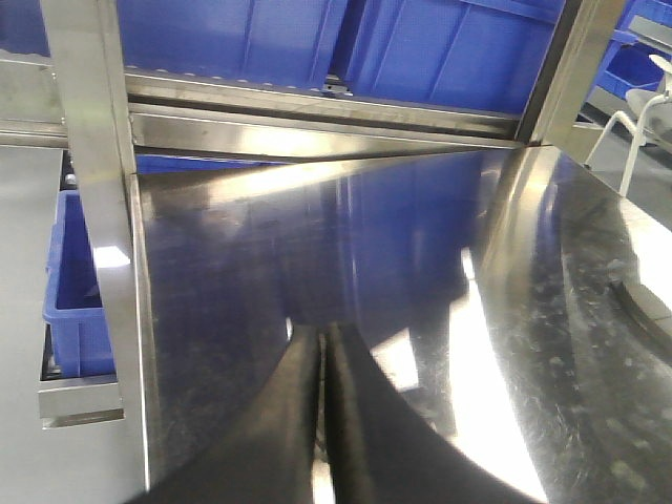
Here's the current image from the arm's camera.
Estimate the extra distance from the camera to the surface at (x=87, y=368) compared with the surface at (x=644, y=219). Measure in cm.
23.3
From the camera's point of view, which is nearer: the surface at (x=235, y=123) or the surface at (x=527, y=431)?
surface at (x=527, y=431)
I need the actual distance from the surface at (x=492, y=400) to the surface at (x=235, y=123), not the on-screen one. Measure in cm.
41.4
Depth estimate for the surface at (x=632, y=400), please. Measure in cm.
41.3
